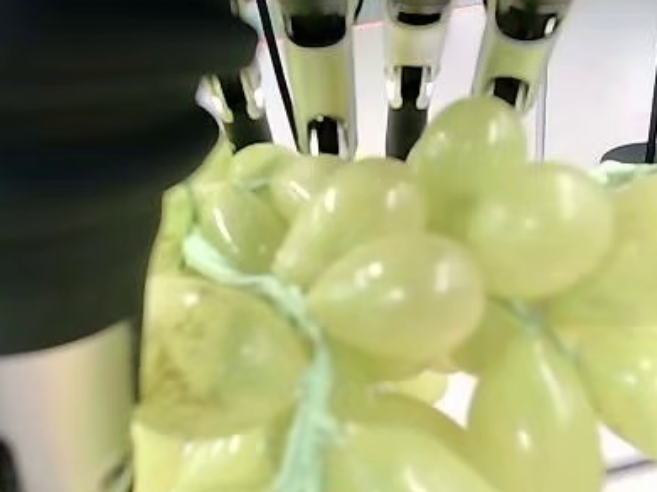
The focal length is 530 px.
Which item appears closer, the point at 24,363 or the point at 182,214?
the point at 24,363

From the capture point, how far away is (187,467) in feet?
0.33

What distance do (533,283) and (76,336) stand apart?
2.98 inches

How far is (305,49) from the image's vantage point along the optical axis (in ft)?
0.44

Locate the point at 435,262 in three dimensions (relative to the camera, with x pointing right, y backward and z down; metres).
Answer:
(0.018, -0.091, 0.003)

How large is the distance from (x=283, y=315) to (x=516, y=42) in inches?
3.22

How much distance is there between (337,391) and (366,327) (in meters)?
0.01

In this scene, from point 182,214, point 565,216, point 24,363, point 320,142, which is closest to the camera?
point 24,363

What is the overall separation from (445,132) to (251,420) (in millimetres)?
73

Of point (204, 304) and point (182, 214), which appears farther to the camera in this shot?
point (182, 214)

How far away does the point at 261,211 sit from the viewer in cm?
12.4

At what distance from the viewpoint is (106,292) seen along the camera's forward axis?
0.07 meters

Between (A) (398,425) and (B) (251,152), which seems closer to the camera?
(A) (398,425)

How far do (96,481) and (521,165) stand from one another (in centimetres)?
9.5

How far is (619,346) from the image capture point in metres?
0.11

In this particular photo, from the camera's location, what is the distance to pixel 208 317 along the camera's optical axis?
0.302 ft

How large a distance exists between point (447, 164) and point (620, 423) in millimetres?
64

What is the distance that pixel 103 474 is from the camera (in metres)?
0.08

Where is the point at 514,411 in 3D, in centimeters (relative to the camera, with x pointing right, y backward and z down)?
(3.7, -10.2, 3.3)

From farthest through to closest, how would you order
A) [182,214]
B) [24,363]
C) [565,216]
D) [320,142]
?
[320,142], [182,214], [565,216], [24,363]

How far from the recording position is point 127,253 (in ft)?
0.23

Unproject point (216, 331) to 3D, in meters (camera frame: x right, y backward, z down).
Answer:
(-0.019, -0.091, 0.015)

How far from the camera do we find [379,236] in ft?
0.32
